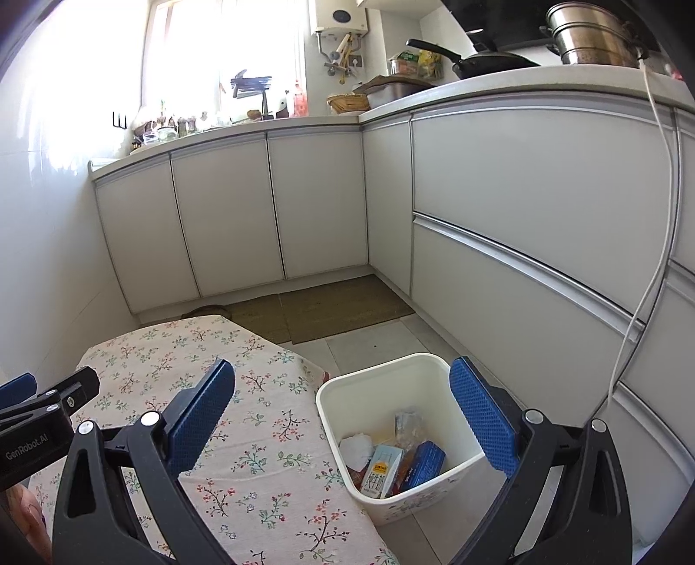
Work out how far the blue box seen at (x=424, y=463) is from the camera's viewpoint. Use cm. 38.9 centimetres
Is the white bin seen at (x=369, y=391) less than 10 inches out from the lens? no
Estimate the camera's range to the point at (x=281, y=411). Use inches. 14.1 inches
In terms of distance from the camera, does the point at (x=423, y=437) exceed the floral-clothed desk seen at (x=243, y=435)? yes
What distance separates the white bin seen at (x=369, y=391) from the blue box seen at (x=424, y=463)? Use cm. 17.5 centimetres
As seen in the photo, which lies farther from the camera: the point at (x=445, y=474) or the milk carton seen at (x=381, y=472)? the milk carton seen at (x=381, y=472)
